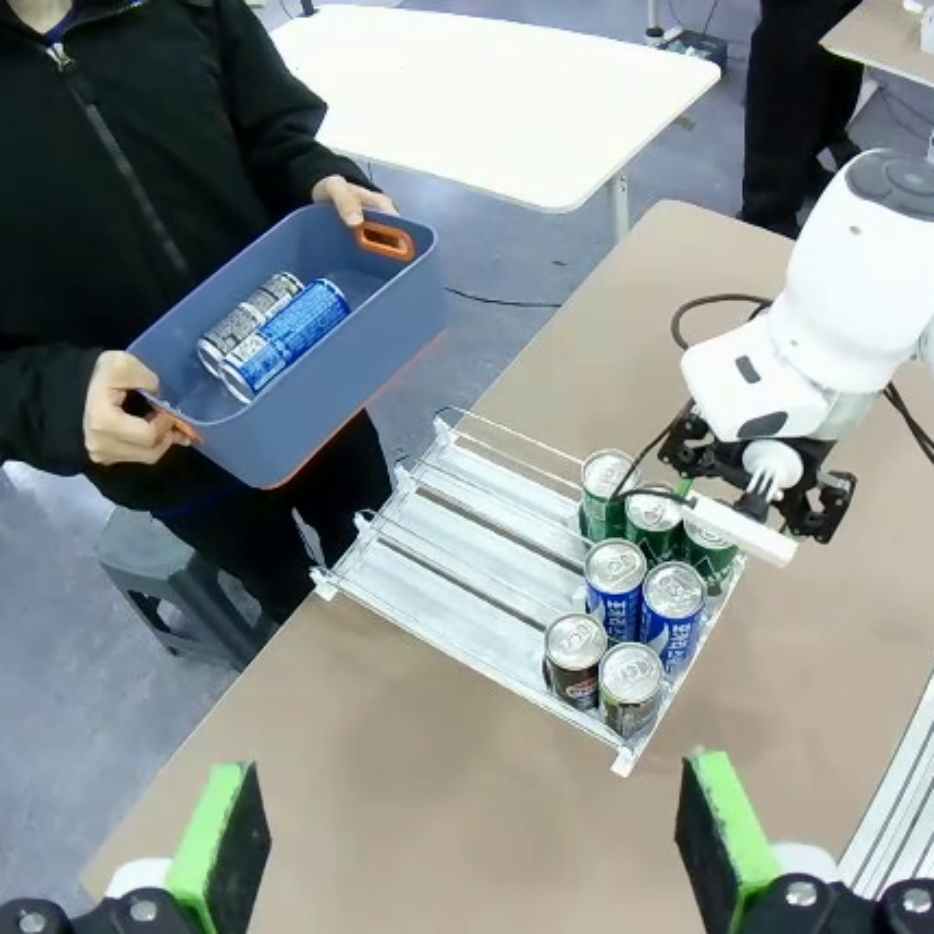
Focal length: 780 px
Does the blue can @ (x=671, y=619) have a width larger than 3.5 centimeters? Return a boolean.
true
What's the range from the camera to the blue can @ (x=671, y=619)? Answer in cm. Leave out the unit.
61.2
